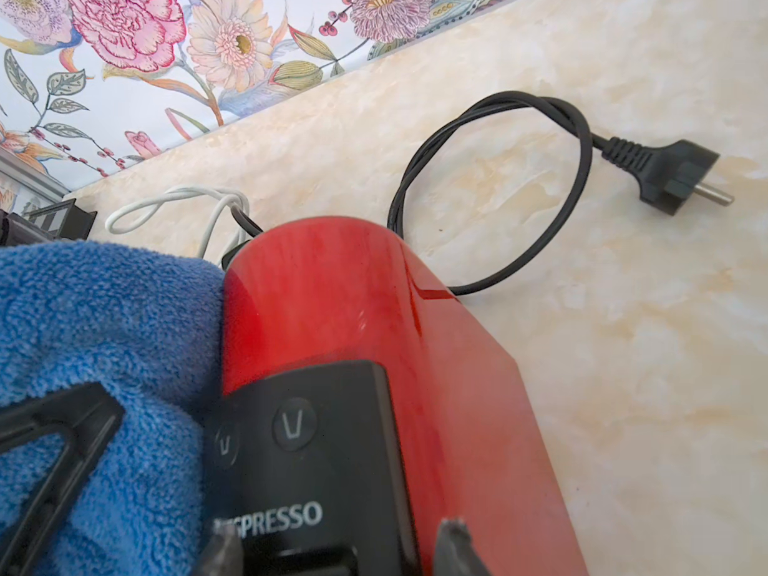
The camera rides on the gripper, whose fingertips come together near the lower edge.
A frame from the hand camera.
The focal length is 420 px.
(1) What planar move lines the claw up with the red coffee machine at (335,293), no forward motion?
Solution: 0.1 in to the left and 1.4 in up in the gripper's frame.
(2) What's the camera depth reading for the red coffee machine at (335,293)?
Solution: I'd say 5.1 in.
